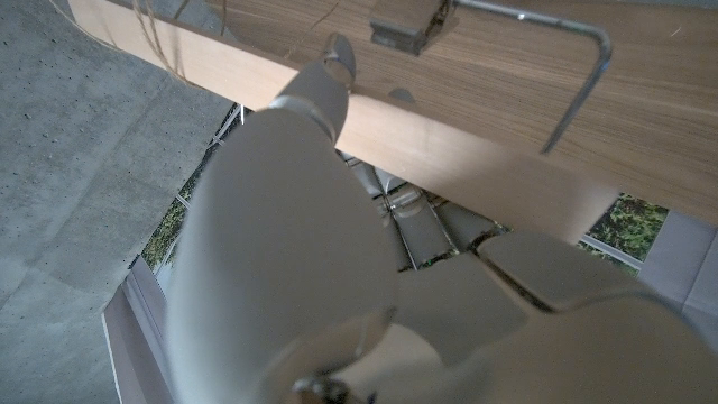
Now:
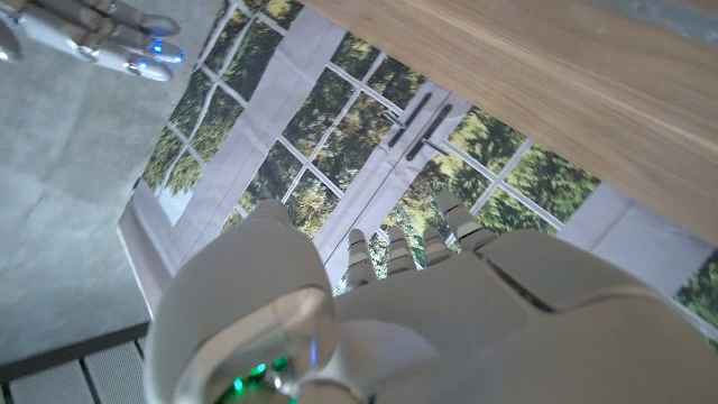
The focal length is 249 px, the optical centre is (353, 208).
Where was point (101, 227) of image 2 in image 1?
[83, 317]
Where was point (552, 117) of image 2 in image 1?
[604, 144]
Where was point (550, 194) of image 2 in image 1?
[613, 229]
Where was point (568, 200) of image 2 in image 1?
[637, 234]
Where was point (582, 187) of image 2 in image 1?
[649, 219]
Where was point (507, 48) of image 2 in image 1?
[551, 77]
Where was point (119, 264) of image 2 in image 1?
[95, 363]
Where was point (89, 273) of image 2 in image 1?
[55, 378]
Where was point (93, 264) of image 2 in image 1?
[63, 365]
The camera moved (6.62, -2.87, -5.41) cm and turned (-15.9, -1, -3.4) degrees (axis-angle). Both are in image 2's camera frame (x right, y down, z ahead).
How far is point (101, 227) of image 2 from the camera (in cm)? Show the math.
Match in image 1: (83, 317)
Lens distortion: small, but non-square pixels can throw off triangulation
Depth ≈ 90.8 cm
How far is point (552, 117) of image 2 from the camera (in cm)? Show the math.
Match in image 1: (604, 144)
Lens distortion: small, but non-square pixels can throw off triangulation
Depth ≈ 34.5 cm
